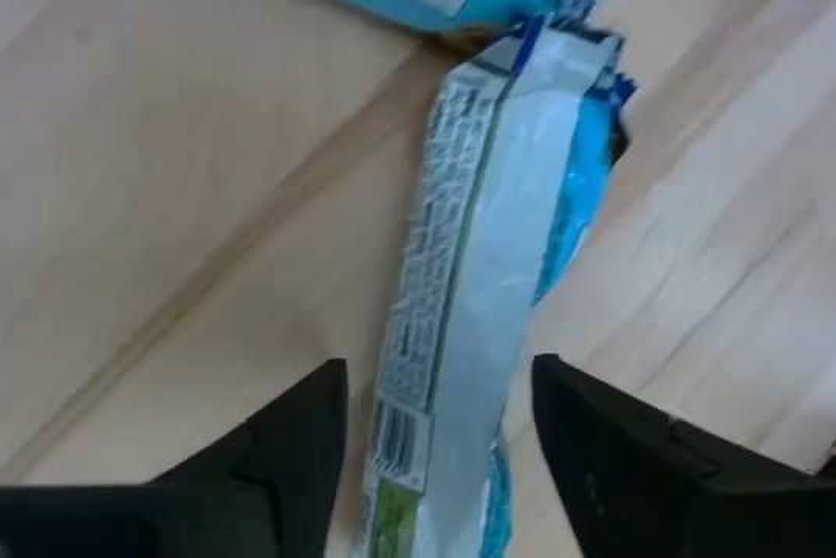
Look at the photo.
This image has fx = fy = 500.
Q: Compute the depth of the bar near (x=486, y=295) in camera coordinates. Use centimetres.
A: 9.4 cm
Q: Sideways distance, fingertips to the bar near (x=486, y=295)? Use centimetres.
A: 0.8 cm right
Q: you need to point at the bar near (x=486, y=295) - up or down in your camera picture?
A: up
